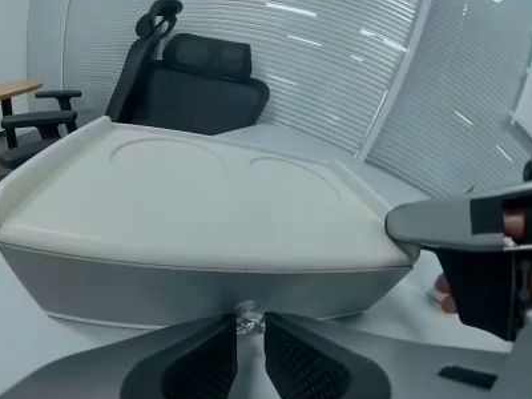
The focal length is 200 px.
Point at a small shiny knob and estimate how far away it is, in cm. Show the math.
Pixel: (248, 315)
Endpoints: (248, 300), (251, 334)
Size in the image = √((251 - 248)² + (334 - 300)²) = 34 px
True size ≈ 1.6 cm
Distance = focal length × true size / size in the image = 200 × 1.6 / 34 = 9.4 cm
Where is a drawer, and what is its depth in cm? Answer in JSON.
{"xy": [132, 286], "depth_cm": 7.6}
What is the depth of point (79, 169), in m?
0.093
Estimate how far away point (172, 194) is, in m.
0.095
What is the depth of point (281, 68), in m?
0.667
